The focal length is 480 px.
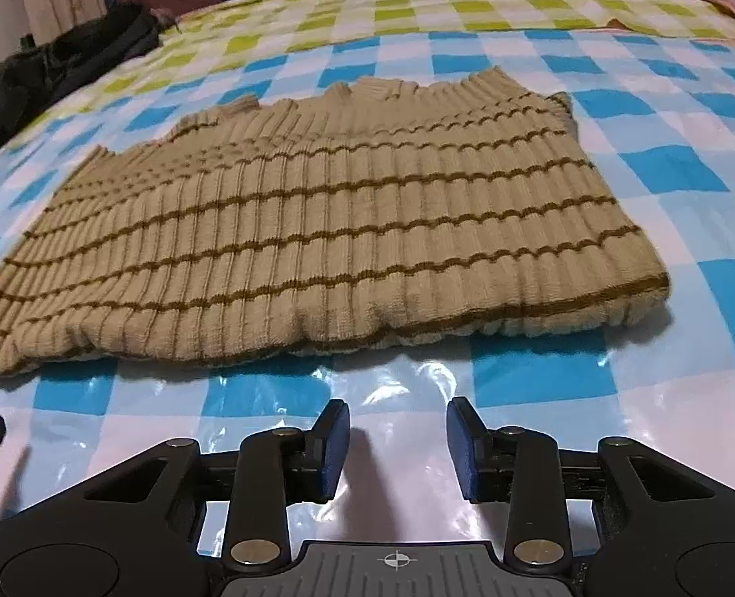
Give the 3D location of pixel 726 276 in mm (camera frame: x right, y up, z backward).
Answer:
(163, 10, -176)

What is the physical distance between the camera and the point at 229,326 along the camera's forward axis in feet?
0.631

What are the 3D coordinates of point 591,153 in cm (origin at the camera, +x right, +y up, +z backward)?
(13.9, 9.1, -27.0)

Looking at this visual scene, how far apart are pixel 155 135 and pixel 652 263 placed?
44.0 cm

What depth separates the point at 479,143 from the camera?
23.9cm

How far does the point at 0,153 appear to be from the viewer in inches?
24.30

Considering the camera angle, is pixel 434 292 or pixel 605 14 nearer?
pixel 434 292

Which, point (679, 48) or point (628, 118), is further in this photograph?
point (679, 48)

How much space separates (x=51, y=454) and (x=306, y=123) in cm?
28.0

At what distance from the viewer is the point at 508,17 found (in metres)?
0.525

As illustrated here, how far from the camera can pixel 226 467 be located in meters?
0.087

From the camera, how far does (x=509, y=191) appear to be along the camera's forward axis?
21.0cm

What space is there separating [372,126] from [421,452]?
0.232 metres

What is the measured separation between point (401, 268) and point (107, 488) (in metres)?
0.141

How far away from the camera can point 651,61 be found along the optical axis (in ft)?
1.305

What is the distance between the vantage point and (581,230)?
18.5cm

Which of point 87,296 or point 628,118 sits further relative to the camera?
point 628,118

